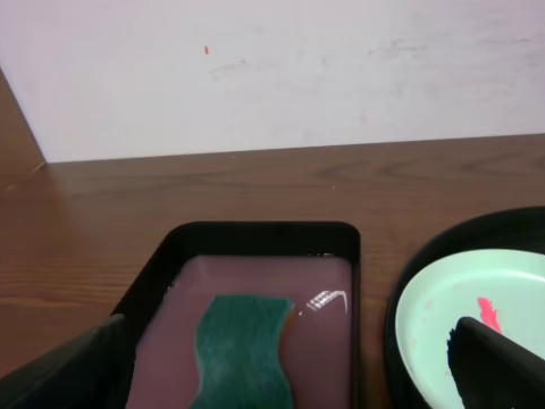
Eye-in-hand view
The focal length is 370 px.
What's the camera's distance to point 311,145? 61.4 centimetres
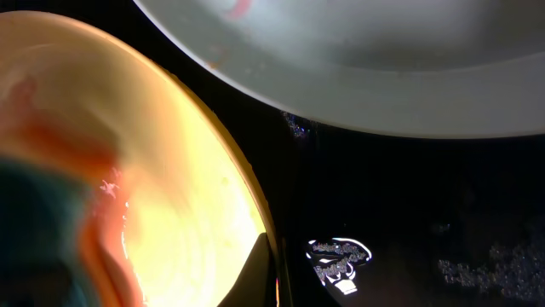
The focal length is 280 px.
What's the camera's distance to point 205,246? 12.1 centimetres
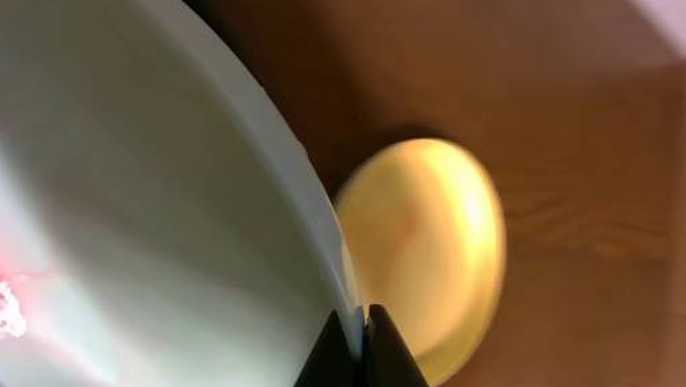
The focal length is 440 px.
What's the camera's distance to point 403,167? 31.8 centimetres
